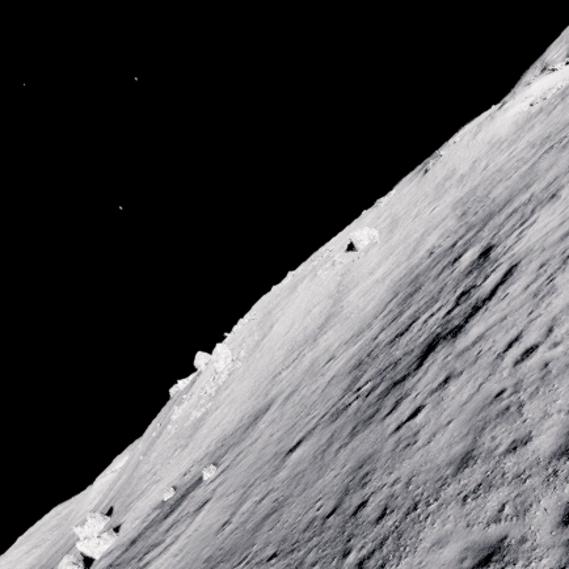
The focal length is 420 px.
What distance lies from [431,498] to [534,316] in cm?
600

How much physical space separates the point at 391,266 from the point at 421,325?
19287 millimetres

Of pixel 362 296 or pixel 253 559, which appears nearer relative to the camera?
pixel 253 559

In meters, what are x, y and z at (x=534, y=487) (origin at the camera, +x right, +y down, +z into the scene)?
(3.89, 3.21, 7.15)

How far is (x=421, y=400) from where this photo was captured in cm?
1292

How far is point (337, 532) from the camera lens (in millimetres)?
10234

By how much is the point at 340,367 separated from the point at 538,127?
28890 mm

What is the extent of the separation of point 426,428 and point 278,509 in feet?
20.3

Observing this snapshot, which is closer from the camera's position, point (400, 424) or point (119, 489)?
point (400, 424)

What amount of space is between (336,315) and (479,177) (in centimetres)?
1760

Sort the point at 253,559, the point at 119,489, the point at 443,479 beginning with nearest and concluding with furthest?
1. the point at 443,479
2. the point at 253,559
3. the point at 119,489

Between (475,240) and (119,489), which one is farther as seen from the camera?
(119,489)

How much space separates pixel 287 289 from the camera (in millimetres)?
61556

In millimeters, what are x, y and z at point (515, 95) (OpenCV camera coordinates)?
(26502, -21979, 52380)

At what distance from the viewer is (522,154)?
34561 millimetres

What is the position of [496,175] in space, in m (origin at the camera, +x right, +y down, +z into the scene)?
(16.55, -8.66, 35.59)

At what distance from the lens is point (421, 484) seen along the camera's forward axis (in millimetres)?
9389

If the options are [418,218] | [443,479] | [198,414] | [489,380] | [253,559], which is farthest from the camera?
[198,414]

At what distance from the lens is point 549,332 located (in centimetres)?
1074

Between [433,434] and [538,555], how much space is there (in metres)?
4.67

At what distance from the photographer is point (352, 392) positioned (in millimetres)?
18925

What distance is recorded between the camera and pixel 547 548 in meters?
6.10

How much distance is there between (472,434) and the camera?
376 inches
